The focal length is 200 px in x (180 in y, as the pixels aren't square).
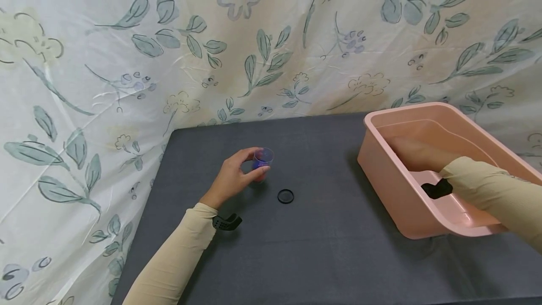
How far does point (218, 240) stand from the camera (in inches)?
19.17

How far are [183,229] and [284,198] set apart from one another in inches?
10.28

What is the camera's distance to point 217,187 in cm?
41.9

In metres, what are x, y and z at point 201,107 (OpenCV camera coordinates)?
(-0.229, -0.166, 0.664)

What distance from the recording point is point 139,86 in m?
0.468

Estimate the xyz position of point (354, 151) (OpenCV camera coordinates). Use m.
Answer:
(0.268, -0.002, 0.628)

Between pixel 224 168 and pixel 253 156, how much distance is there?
2.84 inches

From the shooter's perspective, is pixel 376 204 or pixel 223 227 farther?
pixel 376 204

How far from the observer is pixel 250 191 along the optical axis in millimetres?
558

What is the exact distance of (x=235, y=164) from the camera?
1.409 feet

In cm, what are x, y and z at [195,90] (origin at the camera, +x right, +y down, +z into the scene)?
(-22.1, -20.5, 59.0)

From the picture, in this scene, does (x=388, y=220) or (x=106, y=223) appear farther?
(x=388, y=220)

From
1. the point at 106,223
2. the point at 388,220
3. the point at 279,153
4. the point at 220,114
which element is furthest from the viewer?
the point at 220,114

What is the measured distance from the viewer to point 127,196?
50.5 cm

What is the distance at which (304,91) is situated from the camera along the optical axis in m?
0.649

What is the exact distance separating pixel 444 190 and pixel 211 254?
1.665 ft

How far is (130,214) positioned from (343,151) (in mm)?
633

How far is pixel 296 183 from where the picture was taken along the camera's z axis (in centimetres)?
56.7

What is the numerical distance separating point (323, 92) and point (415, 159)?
0.374 m

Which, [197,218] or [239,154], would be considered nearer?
[197,218]

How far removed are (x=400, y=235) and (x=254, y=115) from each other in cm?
57.6

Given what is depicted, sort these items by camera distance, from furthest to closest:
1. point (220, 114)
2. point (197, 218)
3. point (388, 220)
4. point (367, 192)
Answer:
point (220, 114), point (367, 192), point (388, 220), point (197, 218)

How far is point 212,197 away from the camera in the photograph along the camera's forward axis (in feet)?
1.352
